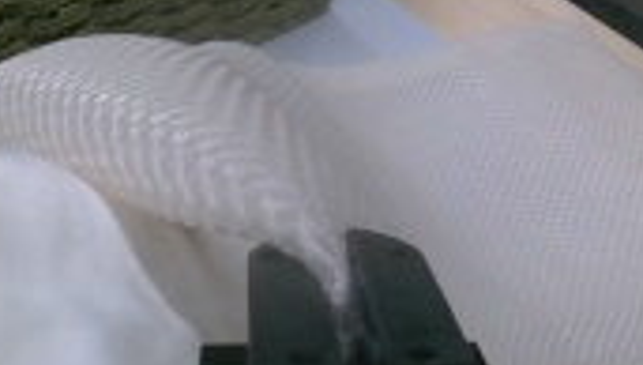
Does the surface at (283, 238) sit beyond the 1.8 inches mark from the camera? yep
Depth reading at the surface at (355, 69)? 13.9 inches
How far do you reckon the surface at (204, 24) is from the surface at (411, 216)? 5.3 inches
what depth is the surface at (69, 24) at 12.5 inches
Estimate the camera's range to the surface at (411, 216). 11.8 inches
